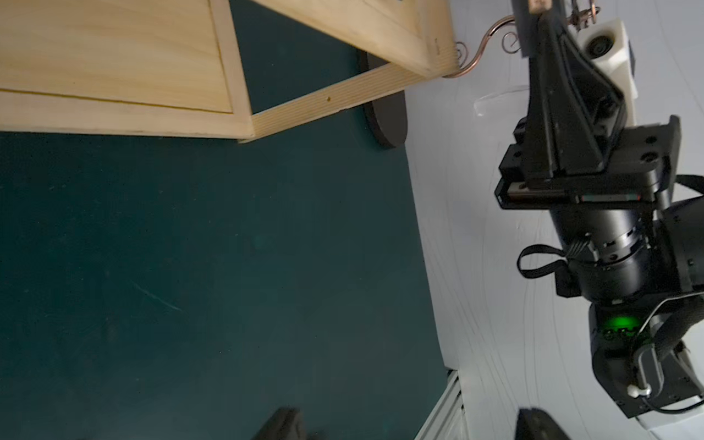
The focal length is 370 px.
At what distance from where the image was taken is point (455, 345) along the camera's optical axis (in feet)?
2.409

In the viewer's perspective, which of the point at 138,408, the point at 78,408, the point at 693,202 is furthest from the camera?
the point at 138,408

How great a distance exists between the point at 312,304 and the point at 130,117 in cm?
24.2

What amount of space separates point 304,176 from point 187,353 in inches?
8.42

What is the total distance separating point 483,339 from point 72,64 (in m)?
0.691

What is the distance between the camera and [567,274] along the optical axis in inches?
10.58

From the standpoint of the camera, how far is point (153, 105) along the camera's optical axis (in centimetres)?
30.1

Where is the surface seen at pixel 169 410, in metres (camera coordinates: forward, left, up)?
(0.299, 0.131, -0.131)

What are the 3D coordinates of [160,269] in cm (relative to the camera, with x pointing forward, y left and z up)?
(30.9, 14.1, -3.5)

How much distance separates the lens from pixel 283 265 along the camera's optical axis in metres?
0.407

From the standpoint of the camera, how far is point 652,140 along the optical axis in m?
0.182

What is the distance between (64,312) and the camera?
261mm

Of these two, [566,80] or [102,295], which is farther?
[102,295]

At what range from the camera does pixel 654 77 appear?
498 millimetres

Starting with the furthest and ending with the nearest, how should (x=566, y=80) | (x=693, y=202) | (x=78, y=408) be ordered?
(x=78, y=408) → (x=693, y=202) → (x=566, y=80)

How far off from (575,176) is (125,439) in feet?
1.077

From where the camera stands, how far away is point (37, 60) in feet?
0.822

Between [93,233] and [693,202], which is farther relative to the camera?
[93,233]

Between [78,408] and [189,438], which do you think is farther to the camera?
[189,438]

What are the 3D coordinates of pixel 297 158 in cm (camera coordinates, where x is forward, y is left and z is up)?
(44.6, 5.9, 6.7)

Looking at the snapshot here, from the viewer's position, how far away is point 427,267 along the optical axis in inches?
29.34

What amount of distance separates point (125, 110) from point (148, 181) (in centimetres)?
5.2

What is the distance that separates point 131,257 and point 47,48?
0.427 feet
